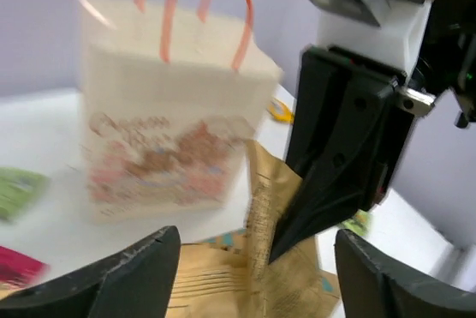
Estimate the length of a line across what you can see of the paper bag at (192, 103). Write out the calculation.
True size ≈ 21.1 cm
Edge pixels: (83, 106), (269, 101)
Size in pixels = √((269 - 83)² + (106 - 101)²) = 186 px
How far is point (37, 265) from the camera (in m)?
0.419
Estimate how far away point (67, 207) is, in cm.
48.2
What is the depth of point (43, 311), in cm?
6.3
